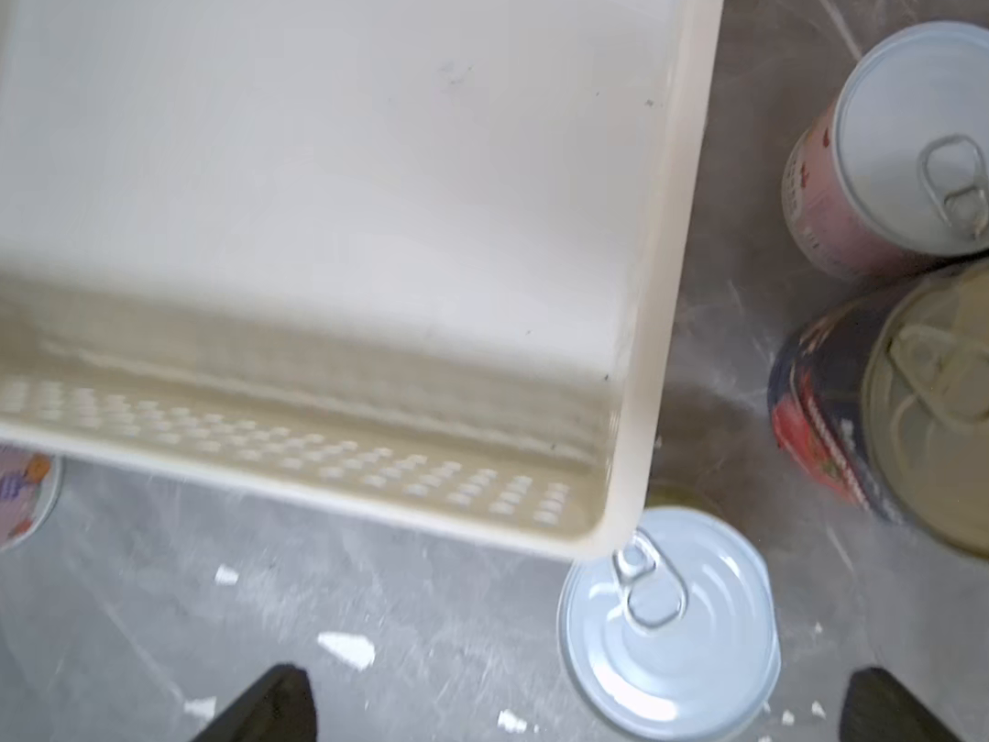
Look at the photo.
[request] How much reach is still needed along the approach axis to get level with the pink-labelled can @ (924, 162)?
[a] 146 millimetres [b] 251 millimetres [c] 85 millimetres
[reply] [a] 146 millimetres
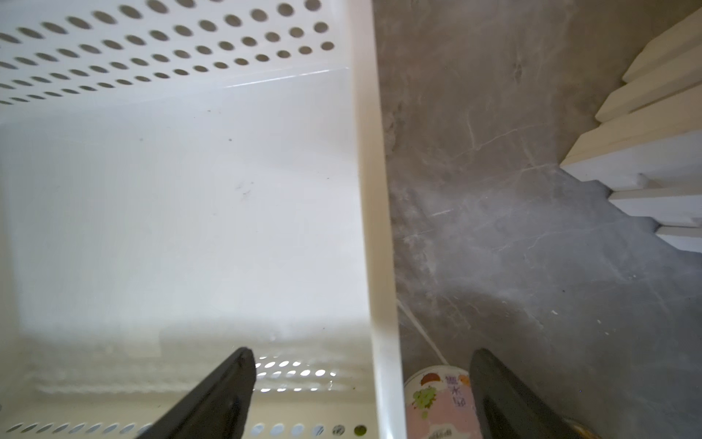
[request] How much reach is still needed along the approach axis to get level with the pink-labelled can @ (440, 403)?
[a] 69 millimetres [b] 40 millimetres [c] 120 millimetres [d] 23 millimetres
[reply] [d] 23 millimetres
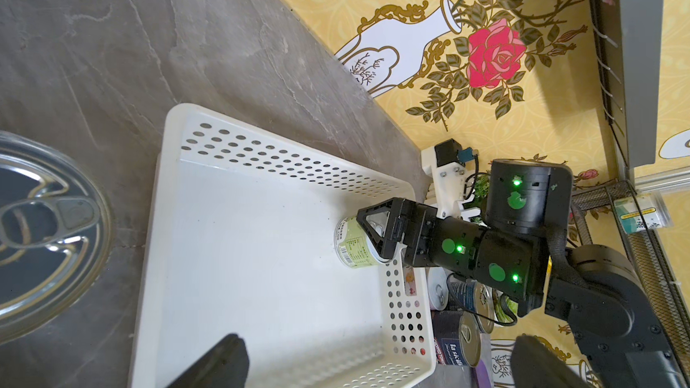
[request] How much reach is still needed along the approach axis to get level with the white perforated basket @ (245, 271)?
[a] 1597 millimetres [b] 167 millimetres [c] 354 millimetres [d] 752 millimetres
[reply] [b] 167 millimetres
